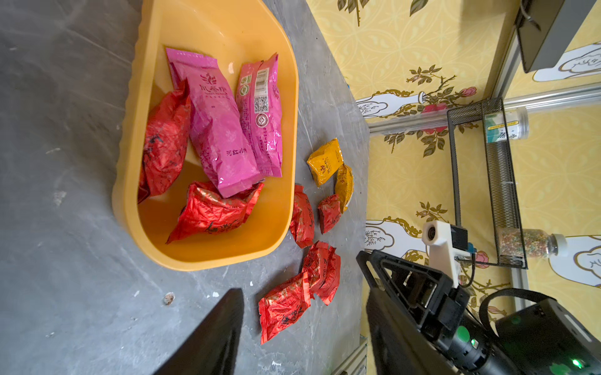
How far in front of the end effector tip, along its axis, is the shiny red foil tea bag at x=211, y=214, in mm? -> 95 mm
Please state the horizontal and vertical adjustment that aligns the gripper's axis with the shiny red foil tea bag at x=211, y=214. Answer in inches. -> 3.2 in left and 0.9 in down
